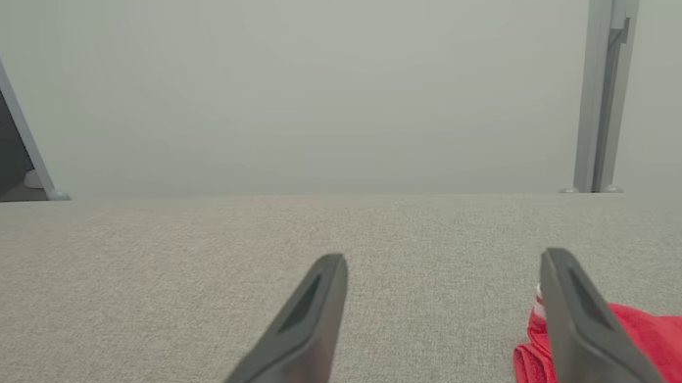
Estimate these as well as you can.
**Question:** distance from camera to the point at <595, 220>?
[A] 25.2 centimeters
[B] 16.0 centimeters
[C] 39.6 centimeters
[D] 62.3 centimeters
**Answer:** [C] 39.6 centimeters

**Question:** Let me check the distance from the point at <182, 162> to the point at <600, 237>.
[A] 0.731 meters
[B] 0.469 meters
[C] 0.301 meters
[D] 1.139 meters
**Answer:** [A] 0.731 meters

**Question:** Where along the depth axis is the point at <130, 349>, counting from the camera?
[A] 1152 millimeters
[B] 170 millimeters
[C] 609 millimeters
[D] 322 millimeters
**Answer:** [D] 322 millimeters

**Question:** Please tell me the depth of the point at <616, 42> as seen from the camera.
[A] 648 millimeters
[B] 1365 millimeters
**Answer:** [A] 648 millimeters

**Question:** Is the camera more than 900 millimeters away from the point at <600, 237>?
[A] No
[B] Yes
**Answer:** [A] No

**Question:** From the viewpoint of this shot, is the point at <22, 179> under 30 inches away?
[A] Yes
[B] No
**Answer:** [B] No

